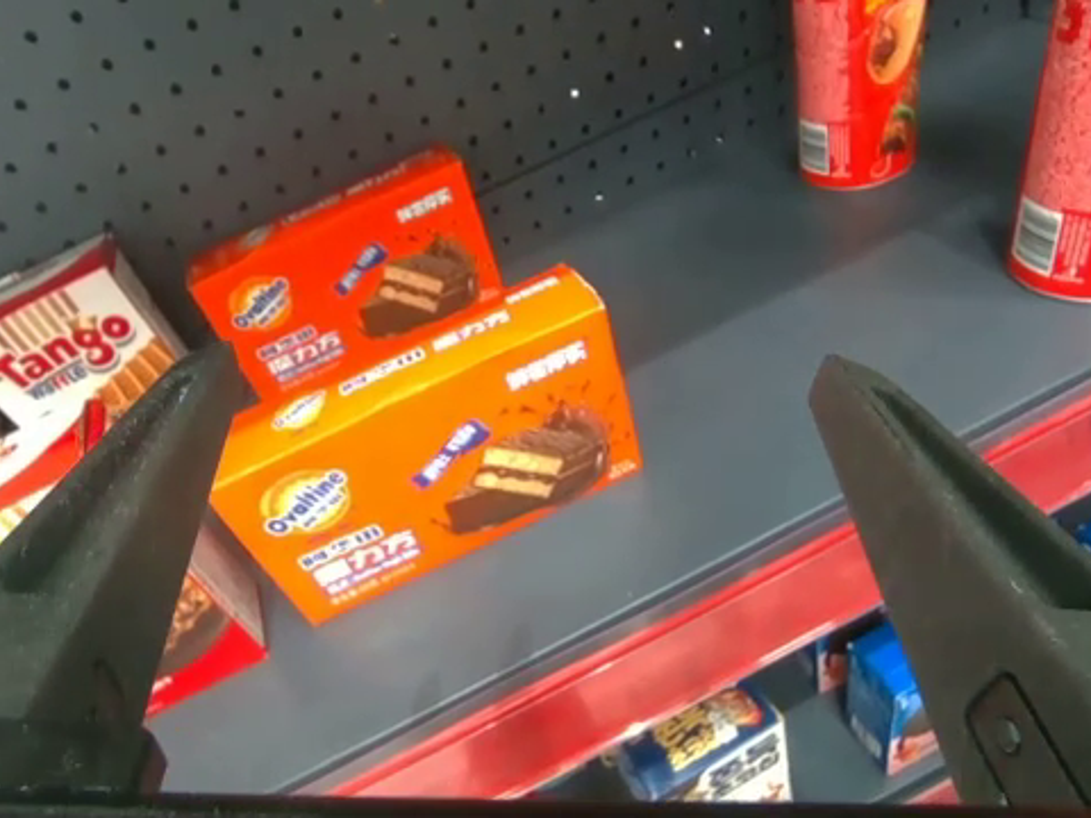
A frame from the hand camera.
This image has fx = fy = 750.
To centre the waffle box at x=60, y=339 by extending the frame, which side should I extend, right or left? left
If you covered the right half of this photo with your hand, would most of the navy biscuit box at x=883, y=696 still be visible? no
